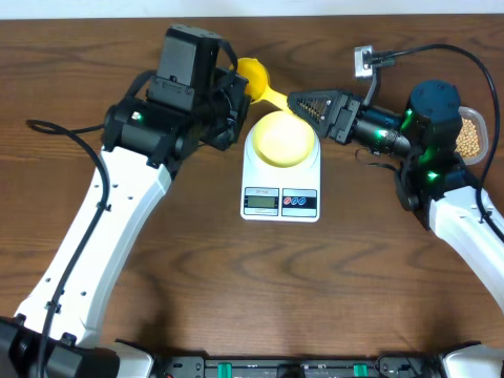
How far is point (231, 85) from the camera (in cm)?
60.8
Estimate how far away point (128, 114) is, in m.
0.468
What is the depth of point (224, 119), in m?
0.600
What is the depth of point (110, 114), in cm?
48.3
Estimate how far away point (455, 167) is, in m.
0.599
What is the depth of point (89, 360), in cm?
40.3
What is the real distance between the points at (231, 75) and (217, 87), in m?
0.024
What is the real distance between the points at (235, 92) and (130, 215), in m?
0.240
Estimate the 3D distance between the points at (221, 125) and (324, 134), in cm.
14.2
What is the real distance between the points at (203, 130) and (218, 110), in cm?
3.7
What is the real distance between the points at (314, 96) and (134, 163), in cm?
29.9
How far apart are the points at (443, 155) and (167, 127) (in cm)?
35.3
